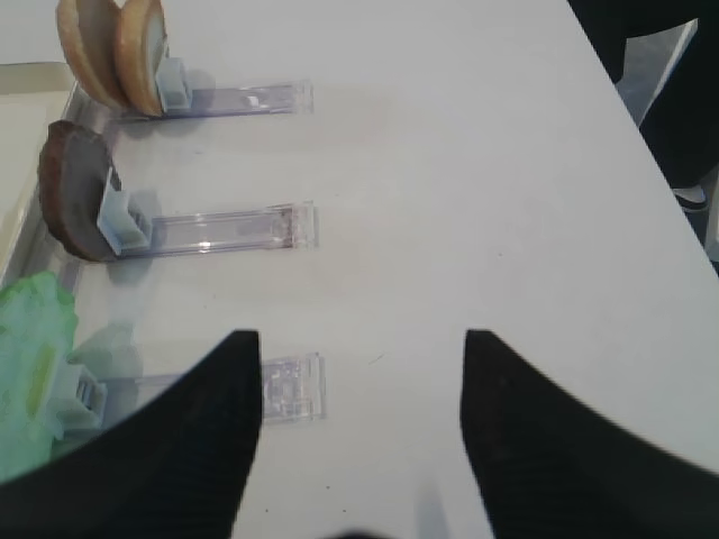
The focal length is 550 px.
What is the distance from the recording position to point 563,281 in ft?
1.219

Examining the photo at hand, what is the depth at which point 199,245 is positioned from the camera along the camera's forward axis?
39.6 centimetres

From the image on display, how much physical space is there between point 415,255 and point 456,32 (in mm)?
278

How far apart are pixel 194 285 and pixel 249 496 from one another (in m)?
0.144

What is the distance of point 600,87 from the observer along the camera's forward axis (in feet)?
1.614

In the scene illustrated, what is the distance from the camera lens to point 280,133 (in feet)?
1.524

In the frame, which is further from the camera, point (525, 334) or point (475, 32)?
point (475, 32)

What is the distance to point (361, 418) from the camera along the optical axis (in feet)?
1.052

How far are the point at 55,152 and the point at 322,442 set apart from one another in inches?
8.94

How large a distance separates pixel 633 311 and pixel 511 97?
0.222m

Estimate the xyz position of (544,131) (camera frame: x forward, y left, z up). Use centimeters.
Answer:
(45.8, -15.1, 10.0)

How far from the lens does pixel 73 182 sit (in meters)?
0.330

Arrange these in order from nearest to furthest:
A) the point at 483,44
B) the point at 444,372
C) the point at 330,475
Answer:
the point at 330,475 → the point at 444,372 → the point at 483,44

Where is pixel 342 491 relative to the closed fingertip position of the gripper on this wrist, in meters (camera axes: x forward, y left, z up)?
(0.176, 0.011, -0.104)

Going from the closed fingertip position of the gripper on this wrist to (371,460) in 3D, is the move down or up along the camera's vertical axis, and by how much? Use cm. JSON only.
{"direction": "down", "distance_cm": 9.1}

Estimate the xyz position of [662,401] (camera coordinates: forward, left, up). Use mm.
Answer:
(322, -174, -87)

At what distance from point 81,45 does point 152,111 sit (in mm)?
67

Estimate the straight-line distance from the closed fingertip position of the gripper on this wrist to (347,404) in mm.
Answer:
214

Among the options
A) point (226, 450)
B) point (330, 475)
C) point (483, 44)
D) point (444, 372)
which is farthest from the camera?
point (483, 44)

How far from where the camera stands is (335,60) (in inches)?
20.63

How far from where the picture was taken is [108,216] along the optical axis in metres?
0.359

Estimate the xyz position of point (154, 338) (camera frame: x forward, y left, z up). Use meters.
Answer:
(0.353, 0.133, -0.055)

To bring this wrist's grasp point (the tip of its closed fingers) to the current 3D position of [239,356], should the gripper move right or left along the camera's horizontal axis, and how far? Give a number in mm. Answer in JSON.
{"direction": "left", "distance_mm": 23}

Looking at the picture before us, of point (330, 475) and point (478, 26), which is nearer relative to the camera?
point (330, 475)

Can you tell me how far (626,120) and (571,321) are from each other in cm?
21.0

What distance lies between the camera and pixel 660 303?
0.360m

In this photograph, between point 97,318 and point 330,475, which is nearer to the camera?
point 330,475
